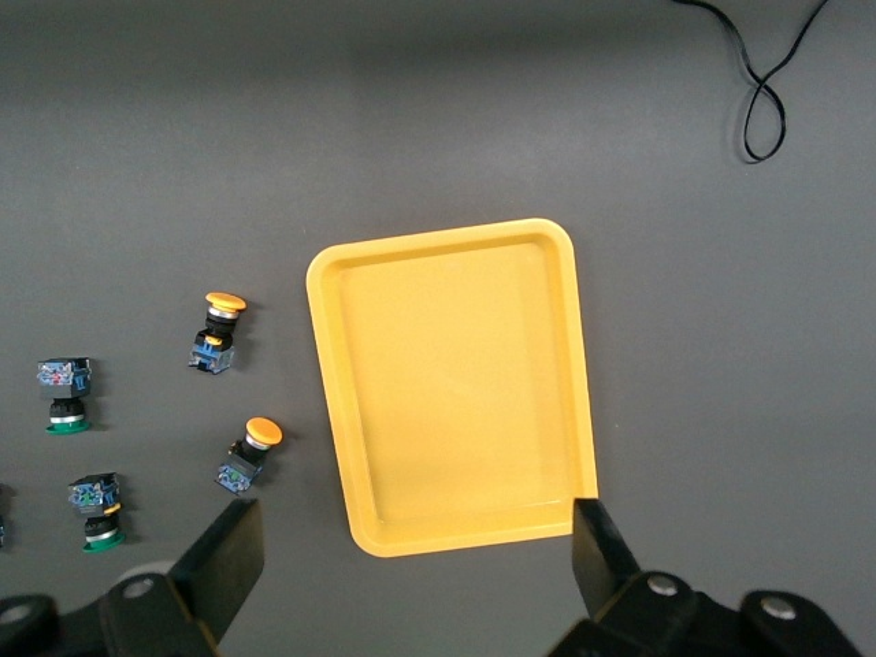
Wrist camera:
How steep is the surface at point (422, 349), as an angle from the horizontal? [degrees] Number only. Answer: 0
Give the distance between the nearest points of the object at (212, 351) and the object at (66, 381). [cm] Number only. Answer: 12.0
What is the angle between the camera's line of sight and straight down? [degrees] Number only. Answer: 8
